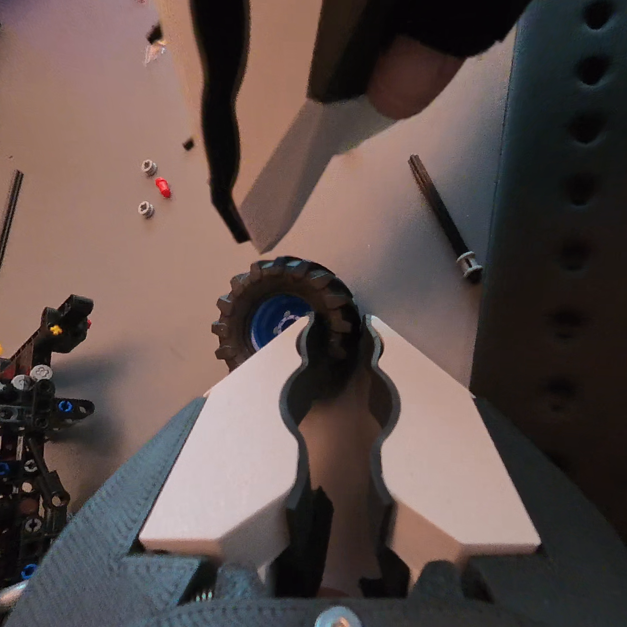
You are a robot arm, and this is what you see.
**Question:** Which has the larger distance to the camera, the point at (3, 73) or the small wheel seen at (280, 302)?
**Answer:** The point at (3, 73), by depth.

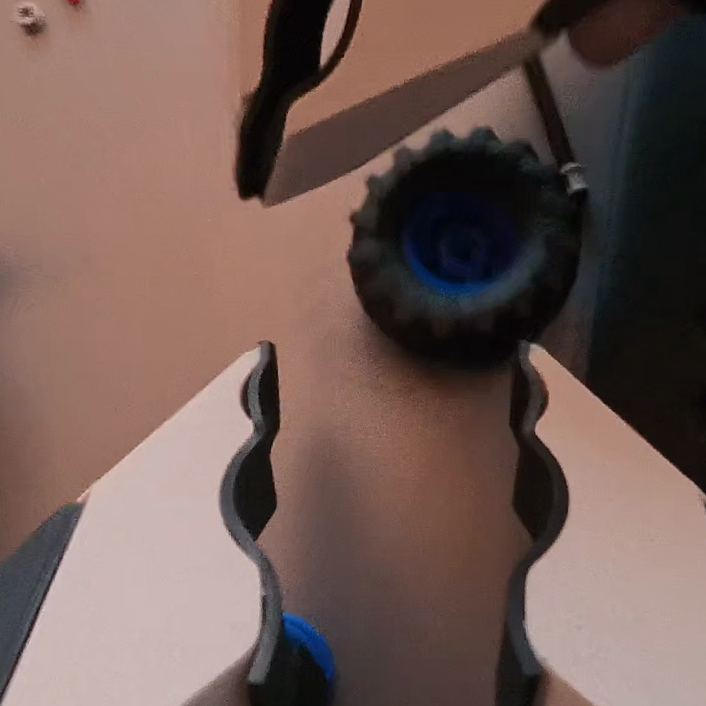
**Question:** Which has the larger distance to the camera, the point at (513, 530) or the point at (699, 669)?
**Answer:** The point at (513, 530), by depth.

